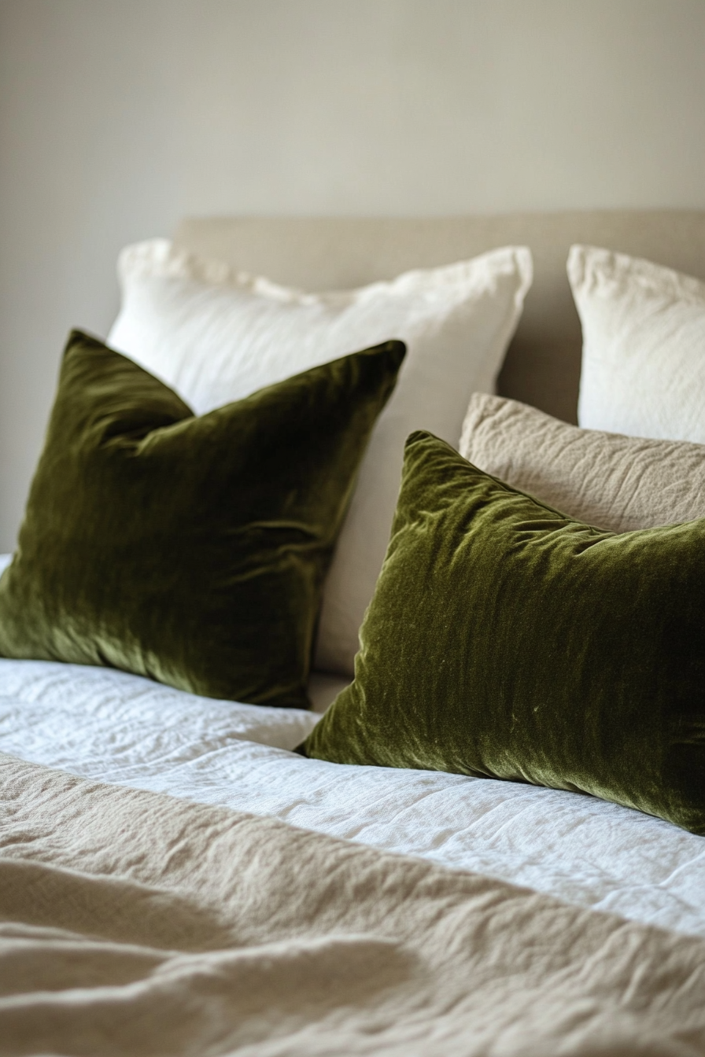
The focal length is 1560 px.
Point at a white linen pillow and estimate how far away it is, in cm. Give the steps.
Position in the image: (311, 331)
Opposite edges: (120, 283), (460, 423)
Apparent span = √((460 - 120)² + (423 - 283)²) = 368 px
Physical span ≈ 54.0 cm
Distance = focal length · physical span / apparent span = 1560 · 54.0 / 368 = 228.9 cm
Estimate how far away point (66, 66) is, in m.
3.001
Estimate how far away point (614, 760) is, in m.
1.584
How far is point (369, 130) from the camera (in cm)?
259.6
